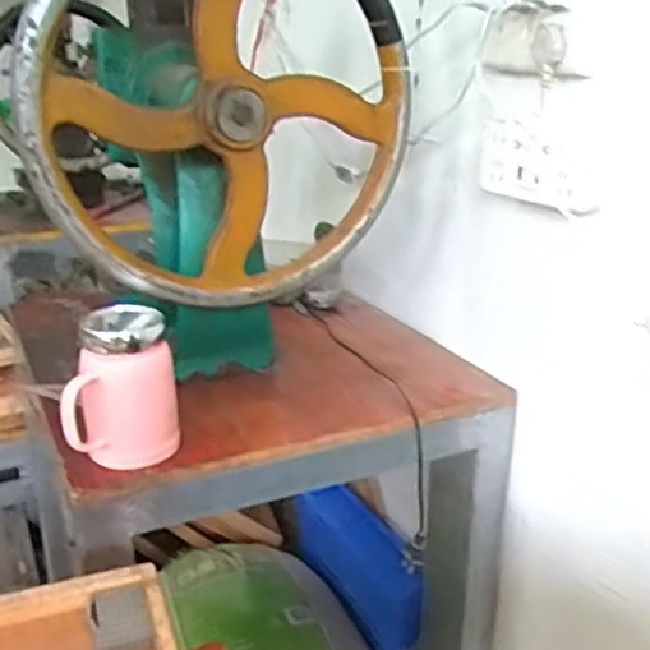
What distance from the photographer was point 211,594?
1.218 meters

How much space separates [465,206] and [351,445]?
0.339 meters

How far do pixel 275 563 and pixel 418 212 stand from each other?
64.9 centimetres

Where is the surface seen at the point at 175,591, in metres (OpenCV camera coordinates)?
(-0.242, 0.434, 1.258)

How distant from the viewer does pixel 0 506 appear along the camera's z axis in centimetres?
183.2

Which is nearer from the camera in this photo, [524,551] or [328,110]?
[328,110]

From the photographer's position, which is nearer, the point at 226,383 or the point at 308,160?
the point at 226,383

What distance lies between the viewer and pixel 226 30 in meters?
0.751

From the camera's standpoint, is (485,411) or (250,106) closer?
(250,106)

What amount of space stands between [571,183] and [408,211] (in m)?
0.335

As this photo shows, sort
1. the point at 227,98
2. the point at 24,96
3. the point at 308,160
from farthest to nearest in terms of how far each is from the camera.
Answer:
1. the point at 308,160
2. the point at 227,98
3. the point at 24,96

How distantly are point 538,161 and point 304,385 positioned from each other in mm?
390

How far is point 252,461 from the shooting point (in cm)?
77.0

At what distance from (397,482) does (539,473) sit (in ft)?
1.173

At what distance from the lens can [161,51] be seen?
954 mm

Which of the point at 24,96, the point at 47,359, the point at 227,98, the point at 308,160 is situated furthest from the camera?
the point at 308,160

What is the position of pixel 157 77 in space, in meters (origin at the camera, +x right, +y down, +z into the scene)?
(-0.206, -0.305, 0.967)

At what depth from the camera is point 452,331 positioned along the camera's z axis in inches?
41.75

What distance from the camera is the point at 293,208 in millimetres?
1521

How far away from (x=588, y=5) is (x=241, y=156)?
35.5 cm

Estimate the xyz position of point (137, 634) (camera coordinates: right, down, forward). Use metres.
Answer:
(-0.137, 0.225, 0.564)

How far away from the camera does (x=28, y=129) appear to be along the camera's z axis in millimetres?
698

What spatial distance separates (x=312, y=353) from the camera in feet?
3.356
